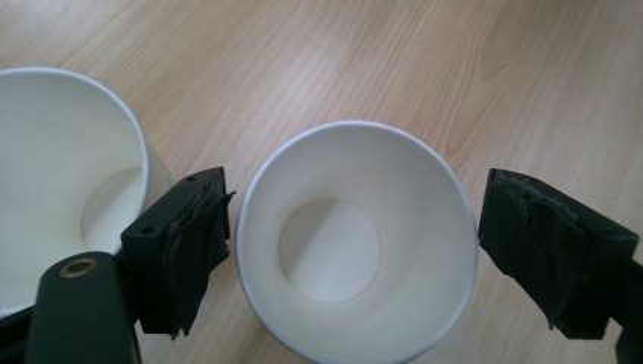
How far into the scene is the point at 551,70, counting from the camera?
21.3 cm

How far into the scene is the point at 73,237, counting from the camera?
15.9 cm

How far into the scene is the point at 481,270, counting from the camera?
17.6 cm

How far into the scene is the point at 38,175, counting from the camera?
13.4 cm

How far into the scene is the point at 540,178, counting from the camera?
19.3 cm

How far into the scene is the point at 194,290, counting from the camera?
7.6 cm

